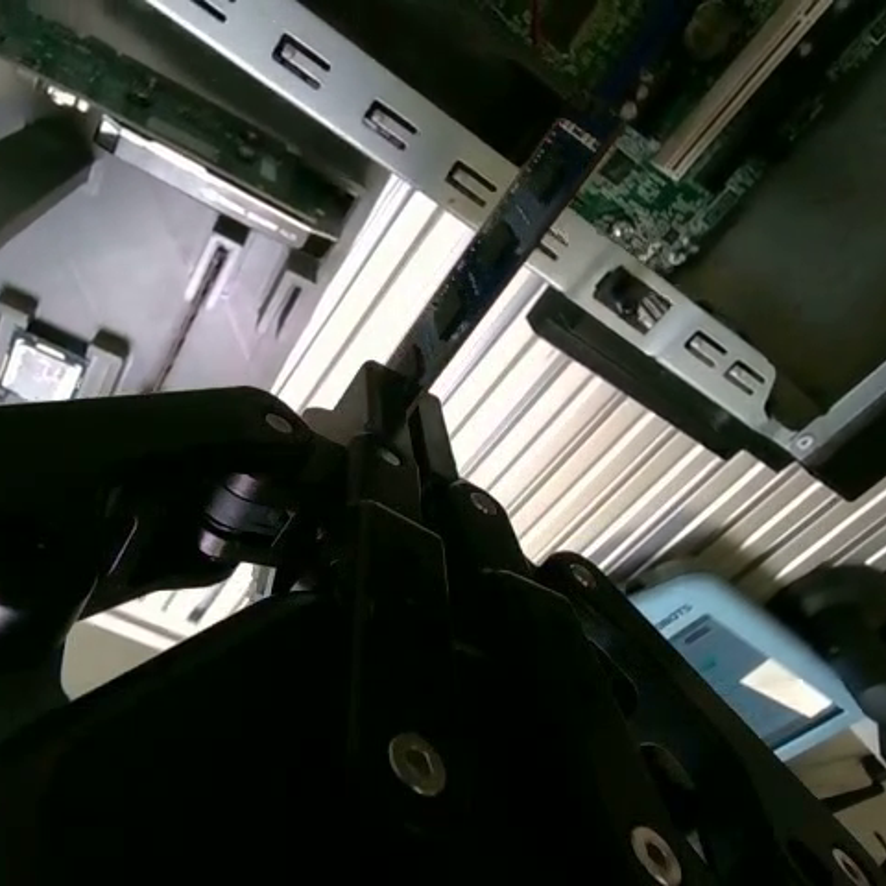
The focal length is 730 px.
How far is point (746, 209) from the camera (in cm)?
31.5
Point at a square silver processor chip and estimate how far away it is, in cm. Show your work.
Pixel: (41, 373)
Endpoints: (6, 360), (77, 386)
Size in the image = √((77 - 6)² + (386 - 360)²) = 76 px
Physical size ≈ 3.5 cm
Depth = focal length · physical size / size in the image = 730 · 3.5 / 76 = 33.6 cm
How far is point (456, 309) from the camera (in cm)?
14.9
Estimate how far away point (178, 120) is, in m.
0.26
